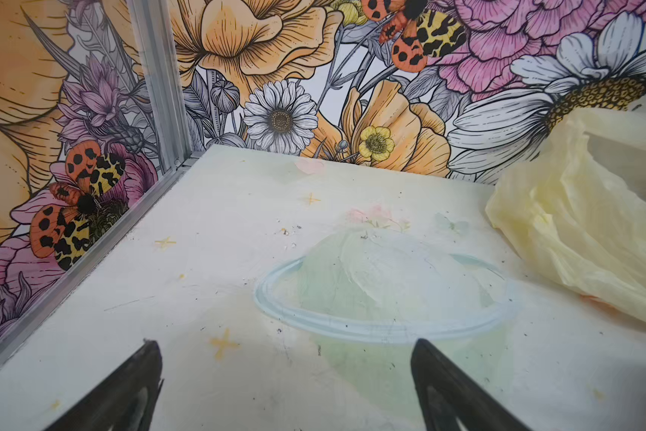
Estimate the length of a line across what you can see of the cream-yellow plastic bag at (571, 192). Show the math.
Actual span ~ 18.3 cm
Opposite edges: (571, 111), (571, 290)
Apparent span = 290 - 111 = 179 px
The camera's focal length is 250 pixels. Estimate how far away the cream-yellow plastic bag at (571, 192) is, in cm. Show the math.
Distance from the camera = focal length * actual span / apparent span = 250 * 18.3 / 179 = 25.6 cm
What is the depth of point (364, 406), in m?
0.181
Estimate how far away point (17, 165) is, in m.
0.239
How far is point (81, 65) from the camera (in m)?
0.288
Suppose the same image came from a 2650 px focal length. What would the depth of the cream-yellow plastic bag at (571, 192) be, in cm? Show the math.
Distance from the camera = focal length * actual span / apparent span = 2650 * 18.3 / 179 = 270.9 cm
